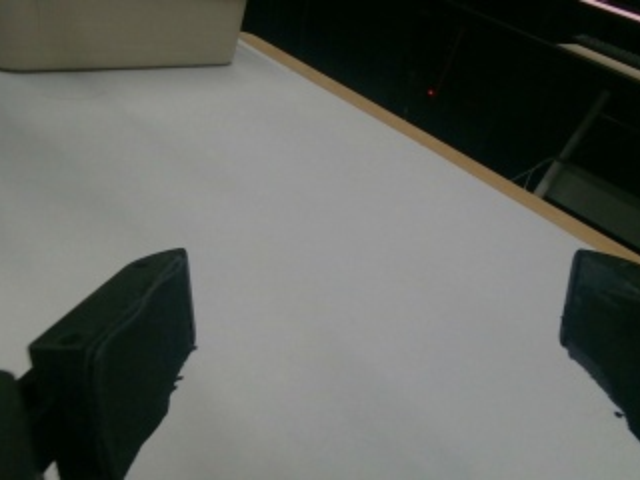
Operator: depth of the spot at (377, 37)
Give it in inches.
Robot: 59.5
Operator: Guess how far the bin at (87, 35) is from the lens. Give it in inches.
Robot: 14.3
Operator: distance from the bin at (87, 35) to the spot at (377, 37) (inches)?
Robot: 52.3
Operator: Along the viewing direction, how far away is the spot at (181, 441) (inches)?
Robot: 6.5
Operator: Tell me the distance from the viewpoint to the spot at (121, 251). Give it in inches.
Robot: 9.1
Operator: Estimate the true distance between the spot at (197, 405) and the spot at (257, 223). Give it in inches.
Robot: 5.1
